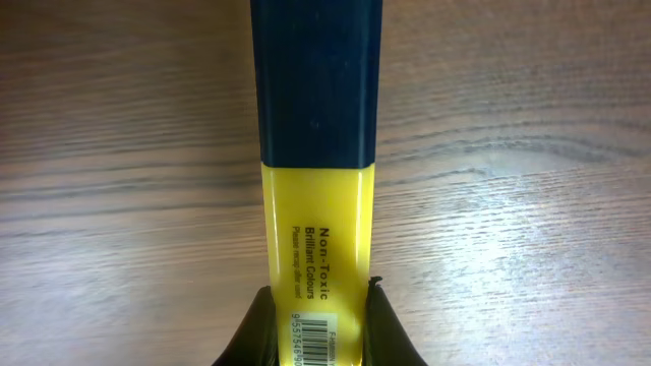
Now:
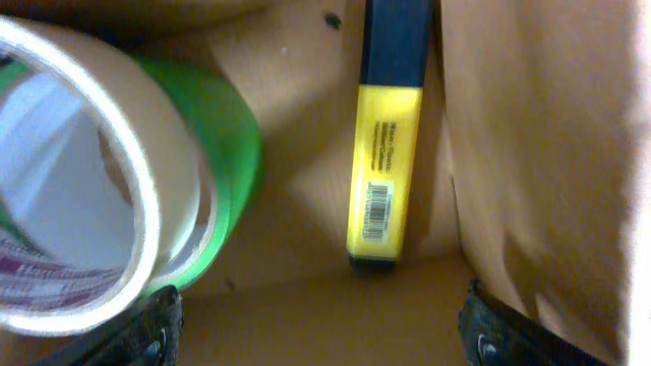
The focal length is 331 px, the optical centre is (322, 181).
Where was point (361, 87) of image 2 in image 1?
moved
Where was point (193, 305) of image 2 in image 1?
out of view
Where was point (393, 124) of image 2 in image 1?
moved
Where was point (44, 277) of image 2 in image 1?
out of view
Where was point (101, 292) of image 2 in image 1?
out of view
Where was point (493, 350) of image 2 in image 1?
on the gripper
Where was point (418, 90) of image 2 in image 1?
moved
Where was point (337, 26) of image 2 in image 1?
out of view
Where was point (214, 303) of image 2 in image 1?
out of view
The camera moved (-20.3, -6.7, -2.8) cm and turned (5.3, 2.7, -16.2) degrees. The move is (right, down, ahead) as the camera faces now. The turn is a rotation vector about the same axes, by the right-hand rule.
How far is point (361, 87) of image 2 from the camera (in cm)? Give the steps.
Match in image 1: it moved, so can't triangulate
Depth ≈ 13.2 cm
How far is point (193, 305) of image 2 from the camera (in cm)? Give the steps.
Match in image 1: out of view, so can't triangulate
Depth ≈ 17.9 cm
